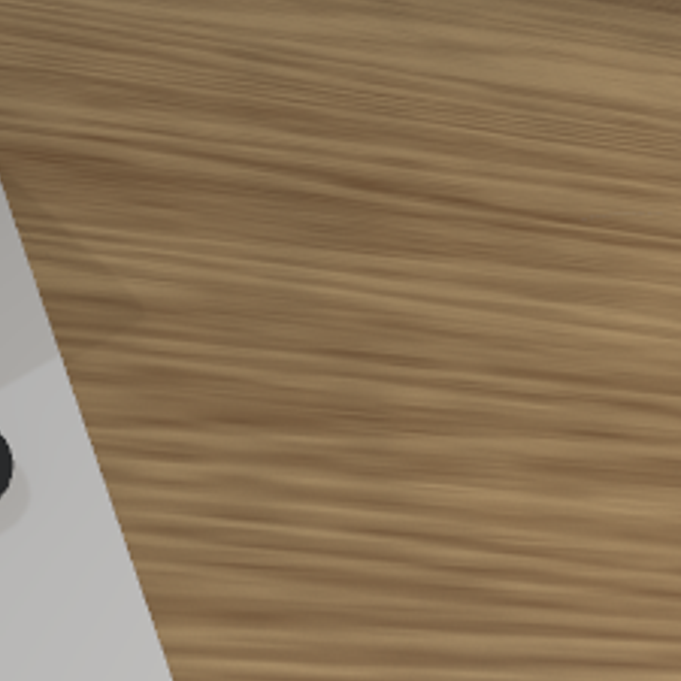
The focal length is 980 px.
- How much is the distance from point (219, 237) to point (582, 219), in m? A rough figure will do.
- 0.13 m
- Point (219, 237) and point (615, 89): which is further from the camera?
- point (615, 89)
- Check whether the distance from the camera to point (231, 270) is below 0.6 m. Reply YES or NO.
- YES
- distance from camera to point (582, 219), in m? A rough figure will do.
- 0.34 m
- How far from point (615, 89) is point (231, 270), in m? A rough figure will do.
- 0.20 m
